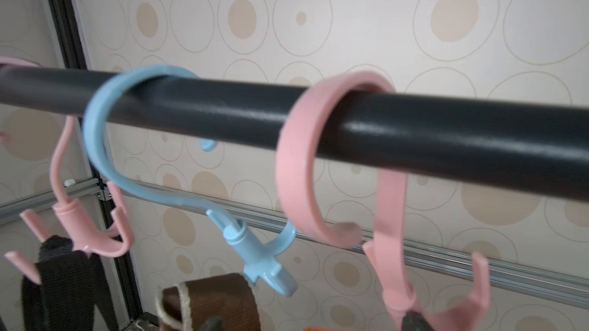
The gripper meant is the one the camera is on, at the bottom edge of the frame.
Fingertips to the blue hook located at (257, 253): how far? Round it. Roughly 2 in
